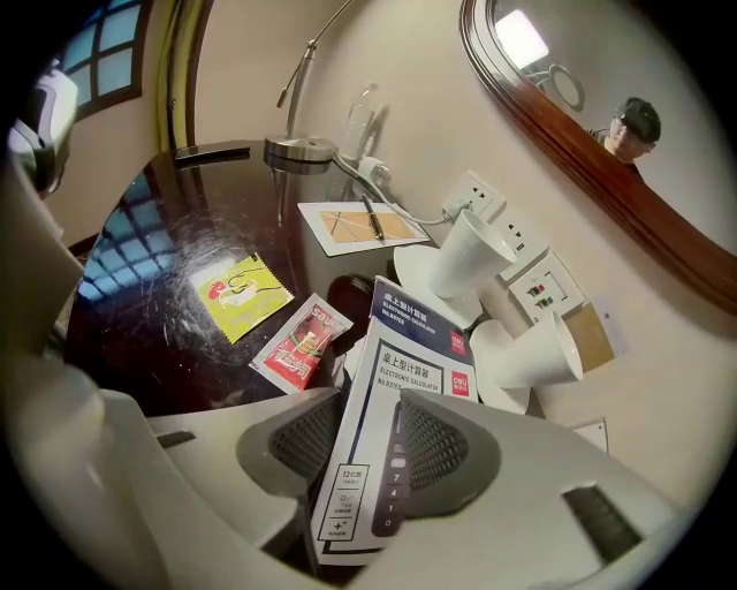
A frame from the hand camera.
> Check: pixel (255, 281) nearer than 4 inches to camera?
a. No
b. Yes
a. No
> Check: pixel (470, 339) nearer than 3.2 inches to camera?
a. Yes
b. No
b. No
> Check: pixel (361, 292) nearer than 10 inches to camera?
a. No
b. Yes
b. Yes
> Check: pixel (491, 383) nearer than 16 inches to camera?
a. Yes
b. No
a. Yes
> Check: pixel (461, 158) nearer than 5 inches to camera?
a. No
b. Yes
a. No
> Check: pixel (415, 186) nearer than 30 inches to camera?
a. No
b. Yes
b. Yes
